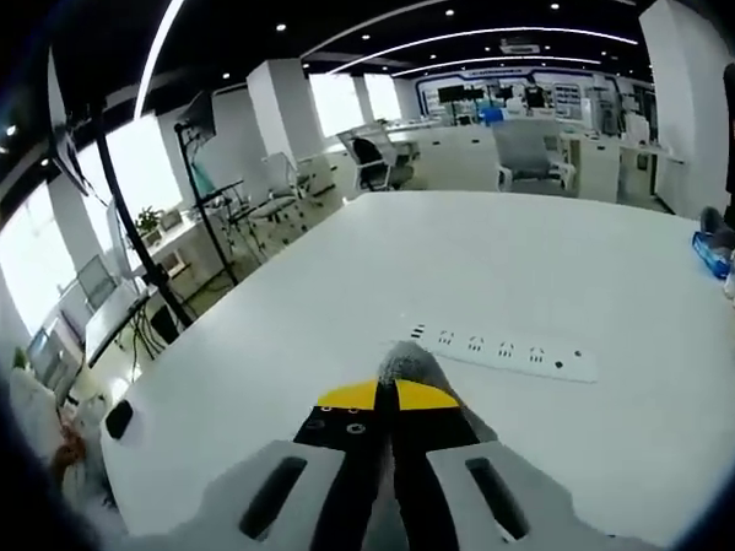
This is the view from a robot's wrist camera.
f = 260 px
A string stretched from the point at (369, 297) to the point at (493, 476) would measure 0.41 m.
Between the point at (180, 129) and the point at (369, 297), the object deeper in the scene is the point at (180, 129).
The distance from the camera to the point at (214, 271) is 2.68 m.
The estimated depth of the point at (544, 120) from the camera is 1.47 m.
The estimated depth of the point at (496, 111) from the camera is 2.28 m.
